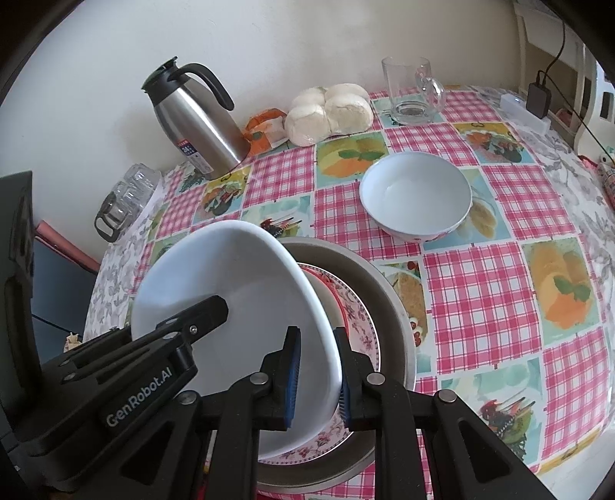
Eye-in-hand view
Based on this photo, what's the distance between the smaller white bowl @ (417, 192) and the large white bowl @ (231, 277)? A rough figure will do. Write numbers in words.
twenty-one centimetres

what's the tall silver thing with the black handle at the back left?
A thermal jug

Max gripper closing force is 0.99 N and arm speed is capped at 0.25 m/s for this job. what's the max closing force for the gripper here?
The max closing force is 0.99 N.

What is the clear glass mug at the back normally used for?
It's normally used for holding drinks.

What's the difference between how far the smaller white bowl @ (417, 192) is and how far the floral plate @ (361, 327) is from the camera? A rough figure will do. Write numbers in words.
five centimetres

Compute the depth of the wide grey plate @ (392, 308) in camera coordinates. A rough figure will do. Write numbers in words.
seventeen centimetres

Order the surface at (306, 249) and the large white bowl @ (231, 277) by distance to the camera: which is closest?
the large white bowl @ (231, 277)

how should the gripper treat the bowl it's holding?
Grip the rim gently but firmly and lift it slowly so it doesn't slip or knock the dishes next to it.

